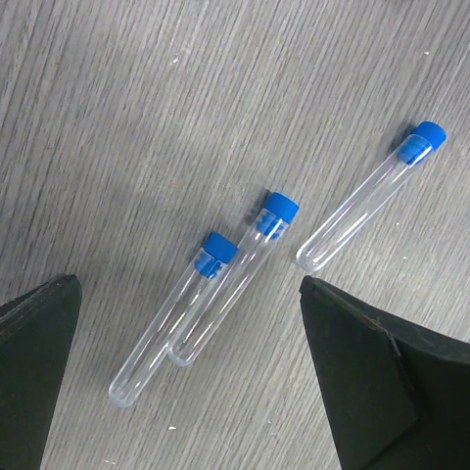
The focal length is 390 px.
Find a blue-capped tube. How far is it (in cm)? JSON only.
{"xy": [402, 164], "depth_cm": 17.5}
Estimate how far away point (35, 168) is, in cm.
14.0
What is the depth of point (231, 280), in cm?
16.8
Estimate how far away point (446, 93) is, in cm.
17.3
